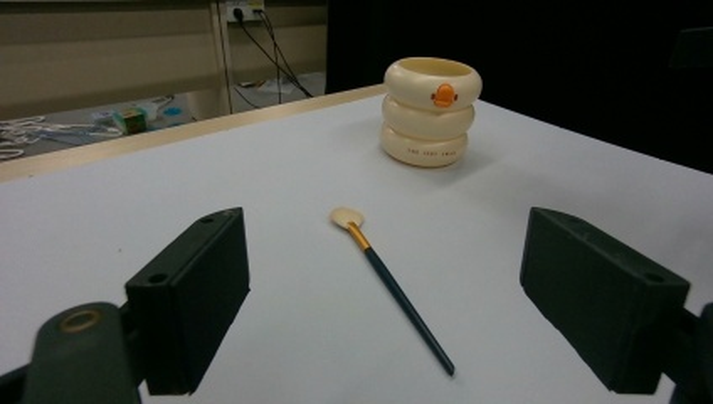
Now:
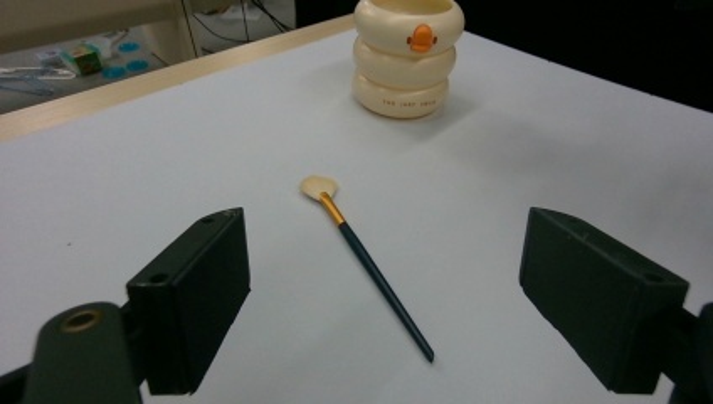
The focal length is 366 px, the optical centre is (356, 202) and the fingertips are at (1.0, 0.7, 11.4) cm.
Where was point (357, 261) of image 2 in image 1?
[381, 281]
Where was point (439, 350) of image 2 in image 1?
[459, 365]
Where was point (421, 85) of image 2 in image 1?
[443, 137]
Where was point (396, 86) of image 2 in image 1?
[420, 137]
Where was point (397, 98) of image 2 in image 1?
[421, 147]
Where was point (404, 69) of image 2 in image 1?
[428, 122]
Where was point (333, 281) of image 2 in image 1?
[357, 298]
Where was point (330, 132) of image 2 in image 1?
[358, 174]
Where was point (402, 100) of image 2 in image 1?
[425, 149]
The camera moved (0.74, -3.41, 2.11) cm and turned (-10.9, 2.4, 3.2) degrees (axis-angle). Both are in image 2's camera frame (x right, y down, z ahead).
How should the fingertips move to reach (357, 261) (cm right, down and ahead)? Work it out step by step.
Same point in image 1: (381, 281)
Lens distortion: small
Without the rotation = (381, 281) rotated by (10.9, -2.4, -3.2) degrees = (368, 209)
Shift in y = 209 - 261 = -52 px
Pixels from centre = 209 - 202 = 7 px
Depth = (focal length * move down - pixels from centre * move ahead) / shift = (366 * (-3.41) - 7 * 2.11) / (-52) = (-1248.06 - 14.77) / (-52) = -1262.83 / (-52) = 24.3 cm
Right of the camera = (x - centre x) * depth / focal length = (357 - 356) * 24.3 / 366 = 0.1 cm
Down from the camera = (y - centre y) * depth / focal length = (261 - 202) * 24.3 / 366 = 3.9 cm
Offset = (right, down, depth) - fingertips = (0.1, 3.9, 24.3) - (1.0, 0.7, 11.4) = (-0.9, 3.2, 12.9) cm
Between the fingers? no
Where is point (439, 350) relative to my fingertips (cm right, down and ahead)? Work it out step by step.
Same point in image 1: (459, 365)
Lens distortion: small
Without the rotation = (459, 365) rotated by (10.9, -2.4, -3.2) degrees = (443, 281)
Shift in y = 281 - 350 = -69 px
Pixels from centre = 281 - 202 = 79 px
Depth = (focal length * move down - pixels from centre * move ahead) / shift = (366 * (-3.41) - 79 * 2.11) / (-69) = (-1248.06 - 166.69) / (-69) = -1414.75 / (-69) = 20.5 cm
Right of the camera = (x - centre x) * depth / focal length = (439 - 356) * 20.5 / 366 = 4.6 cm
Down from the camera = (y - centre y) * depth / focal length = (350 - 202) * 20.5 / 366 = 8.3 cm
Offset = (right, down, depth) - fingertips = (4.6, 8.3, 20.5) - (1.0, 0.7, 11.4) = (3.6, 7.6, 9.1) cm
Between the fingers? no
